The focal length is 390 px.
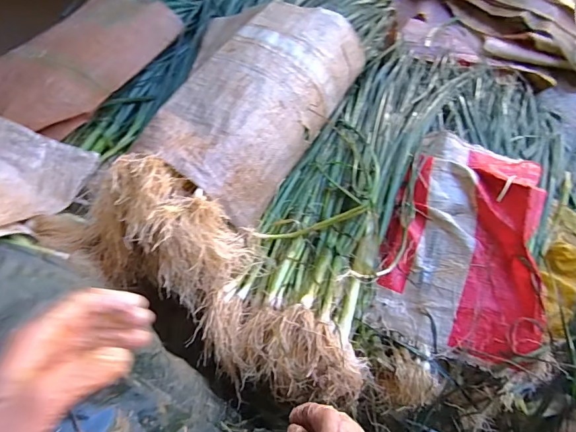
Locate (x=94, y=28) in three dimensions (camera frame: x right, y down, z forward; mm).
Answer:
(-467, -453, 938)

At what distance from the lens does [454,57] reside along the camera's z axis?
41.26 inches

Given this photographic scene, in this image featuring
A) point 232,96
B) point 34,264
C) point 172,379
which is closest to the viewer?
point 34,264

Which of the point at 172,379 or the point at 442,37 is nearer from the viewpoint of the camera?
the point at 172,379

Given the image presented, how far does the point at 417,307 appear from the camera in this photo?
0.596 metres

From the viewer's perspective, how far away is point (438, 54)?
3.485 ft

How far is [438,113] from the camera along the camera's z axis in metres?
0.810

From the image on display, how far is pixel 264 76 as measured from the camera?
2.310 ft

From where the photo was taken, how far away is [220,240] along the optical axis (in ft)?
1.985

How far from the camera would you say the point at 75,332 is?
0.276 metres

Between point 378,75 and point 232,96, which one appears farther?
point 378,75

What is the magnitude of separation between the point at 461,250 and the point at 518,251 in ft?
0.256

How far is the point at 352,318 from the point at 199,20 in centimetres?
86.4

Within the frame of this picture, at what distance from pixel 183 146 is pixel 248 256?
0.668 ft

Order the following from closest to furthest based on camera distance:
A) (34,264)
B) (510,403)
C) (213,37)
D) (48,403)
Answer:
(48,403), (34,264), (510,403), (213,37)

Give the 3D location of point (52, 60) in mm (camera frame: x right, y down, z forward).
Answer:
(-550, -363, 909)

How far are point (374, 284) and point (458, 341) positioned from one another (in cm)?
14.3

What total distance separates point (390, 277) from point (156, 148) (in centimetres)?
41.8

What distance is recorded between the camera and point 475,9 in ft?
4.013

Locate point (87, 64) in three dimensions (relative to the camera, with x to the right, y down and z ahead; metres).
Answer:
(-0.464, -0.351, 0.902)

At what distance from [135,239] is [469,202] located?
21.33 inches

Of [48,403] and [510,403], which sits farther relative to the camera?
[510,403]

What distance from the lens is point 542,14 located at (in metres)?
1.134
